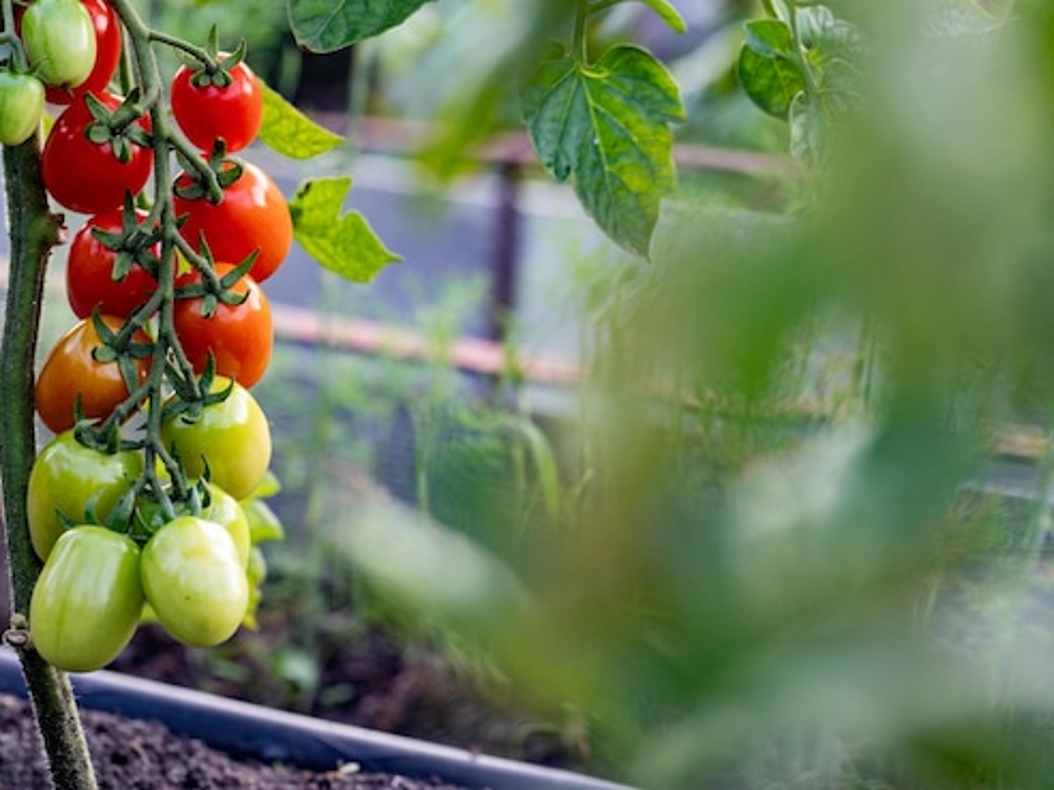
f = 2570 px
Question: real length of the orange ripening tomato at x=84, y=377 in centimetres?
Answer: around 4.5 centimetres

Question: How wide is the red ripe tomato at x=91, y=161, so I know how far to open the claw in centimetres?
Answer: around 3.7 centimetres

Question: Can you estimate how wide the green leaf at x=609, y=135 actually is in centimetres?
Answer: around 5.2 centimetres

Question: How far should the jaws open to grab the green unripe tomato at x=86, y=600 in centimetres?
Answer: around 3.4 centimetres

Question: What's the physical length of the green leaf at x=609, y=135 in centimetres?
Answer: around 7.6 centimetres

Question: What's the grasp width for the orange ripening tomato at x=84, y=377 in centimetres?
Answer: around 2.9 centimetres

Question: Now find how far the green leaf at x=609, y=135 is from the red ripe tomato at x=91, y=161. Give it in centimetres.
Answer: around 17.9 centimetres

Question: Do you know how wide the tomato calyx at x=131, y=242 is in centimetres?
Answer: around 2.4 centimetres

